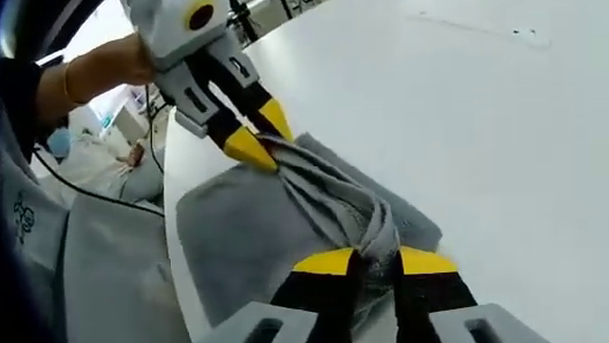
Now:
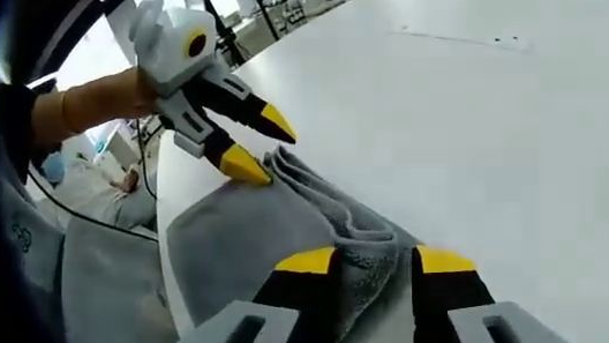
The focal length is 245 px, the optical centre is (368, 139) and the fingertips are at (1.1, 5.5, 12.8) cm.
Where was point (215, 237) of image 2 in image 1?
[223, 221]
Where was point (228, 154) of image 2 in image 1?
[233, 138]
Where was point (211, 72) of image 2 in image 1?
[219, 46]
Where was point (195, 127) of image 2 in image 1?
[198, 106]
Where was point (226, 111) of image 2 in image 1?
[231, 92]
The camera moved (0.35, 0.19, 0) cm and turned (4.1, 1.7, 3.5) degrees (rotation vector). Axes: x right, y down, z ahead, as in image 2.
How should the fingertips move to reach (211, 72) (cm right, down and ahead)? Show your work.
Same point in image 1: (219, 46)
Lens distortion: too large to triangulate
Depth by eye ≈ 21.3 cm
Right of the camera ≈ -16.5 cm
Down from the camera ≈ -7.1 cm
From the fingertips = (right, down, depth) − fingertips = (-16.5, -7.1, 21.3) − (1.1, 5.5, 12.8) = (-17.6, -12.6, 8.5) cm
Between the fingers? no
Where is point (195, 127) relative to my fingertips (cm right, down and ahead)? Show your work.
Same point in image 1: (198, 106)
Lens distortion: too large to triangulate
Depth by eye ≈ 18.0 cm
Right of the camera ≈ -15.5 cm
Down from the camera ≈ -1.1 cm
From the fingertips = (right, down, depth) − fingertips = (-15.5, -1.1, 18.0) − (1.1, 5.5, 12.8) = (-16.6, -6.6, 5.2) cm
Between the fingers? no
